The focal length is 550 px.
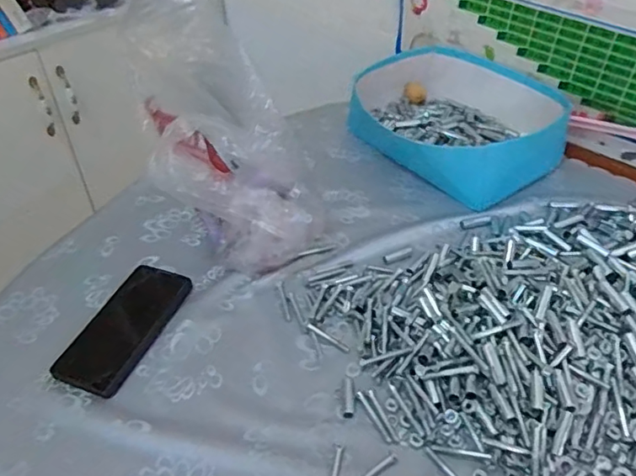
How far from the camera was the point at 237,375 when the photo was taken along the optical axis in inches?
21.93

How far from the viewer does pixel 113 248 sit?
69.7 centimetres

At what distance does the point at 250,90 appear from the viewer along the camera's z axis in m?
0.622

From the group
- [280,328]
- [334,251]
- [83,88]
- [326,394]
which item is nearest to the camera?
[326,394]

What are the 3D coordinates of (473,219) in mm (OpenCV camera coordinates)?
(206, -25, 727)

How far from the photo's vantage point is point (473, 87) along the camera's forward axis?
916mm

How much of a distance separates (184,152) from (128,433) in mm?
279

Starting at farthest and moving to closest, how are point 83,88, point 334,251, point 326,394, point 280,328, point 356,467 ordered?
point 83,88
point 334,251
point 280,328
point 326,394
point 356,467

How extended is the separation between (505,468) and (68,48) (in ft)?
3.844

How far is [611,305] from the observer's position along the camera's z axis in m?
0.558

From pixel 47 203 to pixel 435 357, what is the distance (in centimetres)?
103.5

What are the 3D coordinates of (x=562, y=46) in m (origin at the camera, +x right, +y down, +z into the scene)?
(0.359, -0.281, 0.810)

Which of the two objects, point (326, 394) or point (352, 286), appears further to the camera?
point (352, 286)

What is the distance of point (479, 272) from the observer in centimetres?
62.8

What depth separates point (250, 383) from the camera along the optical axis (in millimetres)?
550

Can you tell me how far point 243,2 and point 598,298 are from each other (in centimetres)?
101.5

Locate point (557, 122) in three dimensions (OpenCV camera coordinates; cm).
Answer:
(32.5, -15.7, 75.0)

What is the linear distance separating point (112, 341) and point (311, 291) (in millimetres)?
224

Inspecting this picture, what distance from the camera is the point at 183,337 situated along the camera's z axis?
58.8cm

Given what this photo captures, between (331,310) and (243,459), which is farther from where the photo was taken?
(331,310)

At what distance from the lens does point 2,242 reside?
47.57 inches

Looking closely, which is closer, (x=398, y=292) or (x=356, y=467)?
(x=356, y=467)

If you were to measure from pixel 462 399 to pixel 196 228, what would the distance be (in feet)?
1.313
